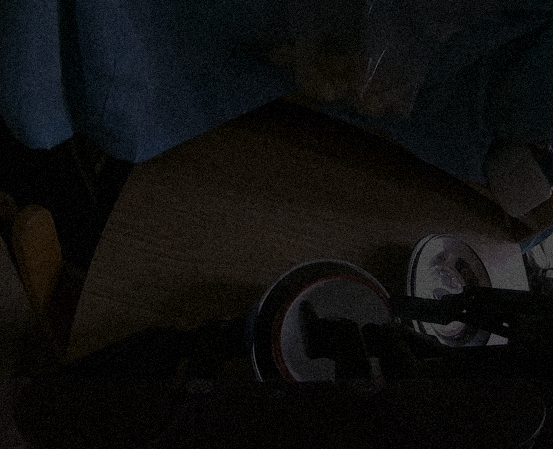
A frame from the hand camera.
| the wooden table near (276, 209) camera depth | 27.7 cm |
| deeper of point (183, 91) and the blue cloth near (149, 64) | point (183, 91) |
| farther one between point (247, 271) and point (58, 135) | point (247, 271) |
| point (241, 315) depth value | 22.1 cm |
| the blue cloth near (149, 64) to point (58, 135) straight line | 8.2 cm |
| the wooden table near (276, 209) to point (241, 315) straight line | 11.0 cm |
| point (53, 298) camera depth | 19.9 cm |
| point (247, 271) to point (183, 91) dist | 18.4 cm |
